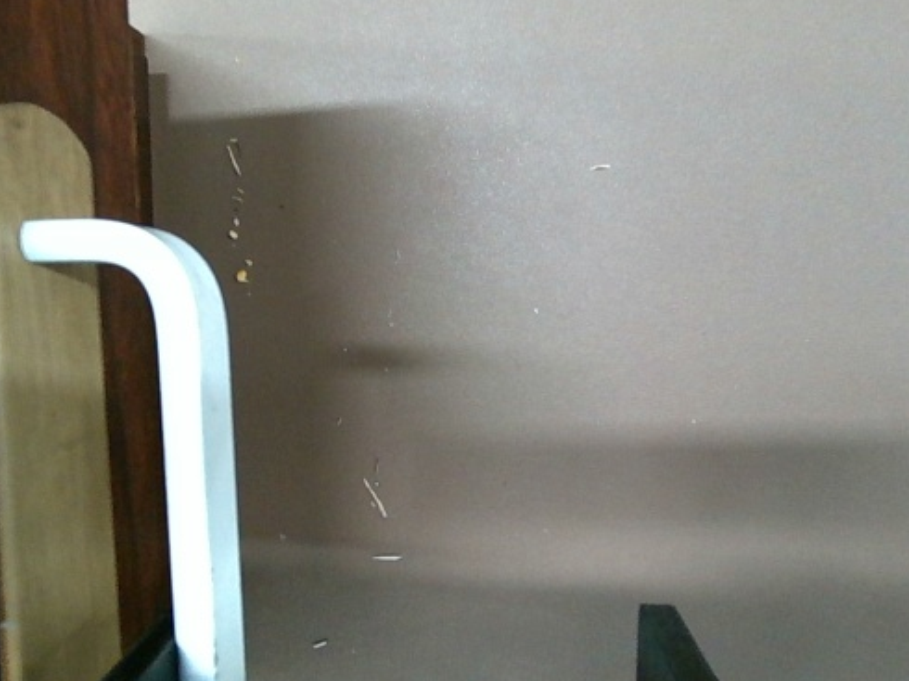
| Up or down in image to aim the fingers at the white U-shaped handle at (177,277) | up |
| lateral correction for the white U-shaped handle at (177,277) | left |
